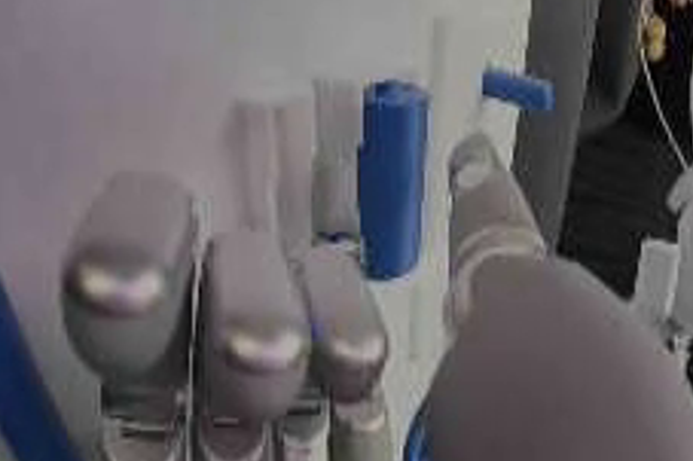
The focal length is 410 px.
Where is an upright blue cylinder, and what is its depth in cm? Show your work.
Pixel: (395, 178)
Opposite edges: (359, 178), (423, 182)
Size in pixels = sqrt((423 - 359)**2 + (182 - 178)**2) = 64 px
Real size ~ 2.3 cm
Depth = focal length * real size / size in pixels = 410 * 2.3 / 64 = 14.7 cm
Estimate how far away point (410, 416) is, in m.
0.302
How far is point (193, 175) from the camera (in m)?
0.105
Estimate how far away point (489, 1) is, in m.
0.216
